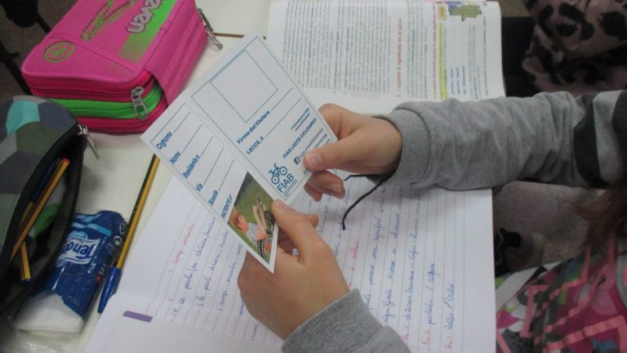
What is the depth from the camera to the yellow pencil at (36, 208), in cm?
45.5
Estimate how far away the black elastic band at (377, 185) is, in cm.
51.7
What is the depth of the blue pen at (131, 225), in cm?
49.7
